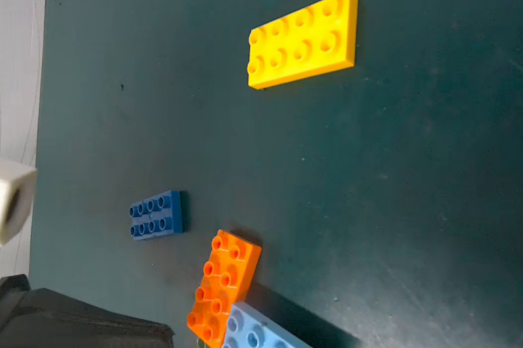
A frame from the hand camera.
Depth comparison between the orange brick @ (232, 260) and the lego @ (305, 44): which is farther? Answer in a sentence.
Measured from the camera, the farther of the orange brick @ (232, 260) and the lego @ (305, 44) is the orange brick.

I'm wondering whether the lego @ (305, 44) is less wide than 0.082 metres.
yes

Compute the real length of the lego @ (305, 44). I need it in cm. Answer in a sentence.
The estimated length of the lego @ (305, 44) is 6.3 centimetres.

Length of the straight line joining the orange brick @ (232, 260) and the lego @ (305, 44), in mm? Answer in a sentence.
The orange brick @ (232, 260) and the lego @ (305, 44) are 120 millimetres apart.

